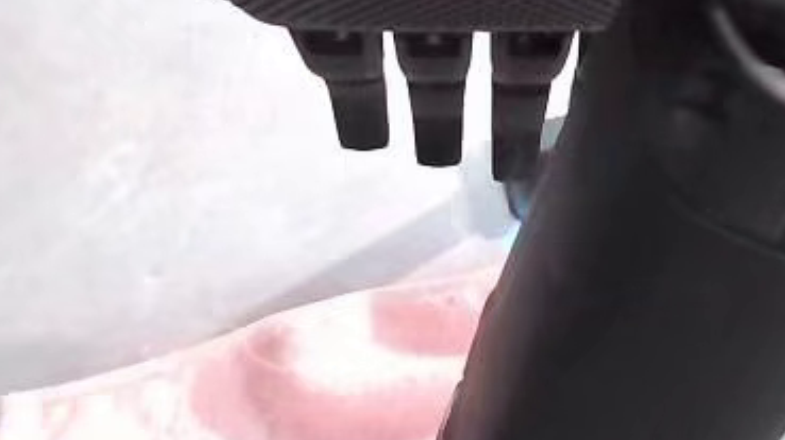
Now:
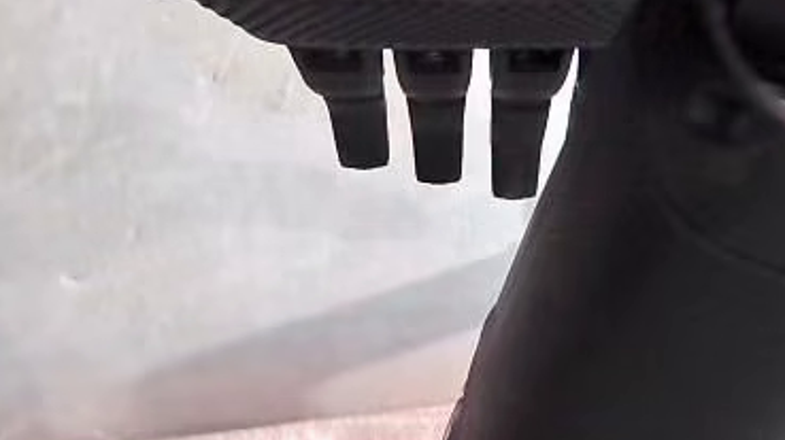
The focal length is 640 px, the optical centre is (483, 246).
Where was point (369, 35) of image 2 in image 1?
on the gripper
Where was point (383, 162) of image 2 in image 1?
on the gripper
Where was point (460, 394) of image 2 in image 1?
on the gripper
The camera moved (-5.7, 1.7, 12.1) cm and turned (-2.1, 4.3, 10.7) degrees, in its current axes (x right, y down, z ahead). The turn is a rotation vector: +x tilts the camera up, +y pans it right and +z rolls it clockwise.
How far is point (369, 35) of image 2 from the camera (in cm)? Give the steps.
Match in image 1: it moves with the camera, so can't triangulate
Depth by eye ~ 6.2 cm
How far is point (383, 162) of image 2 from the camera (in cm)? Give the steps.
Match in image 1: it moves with the camera, so can't triangulate
Depth by eye ~ 5.5 cm
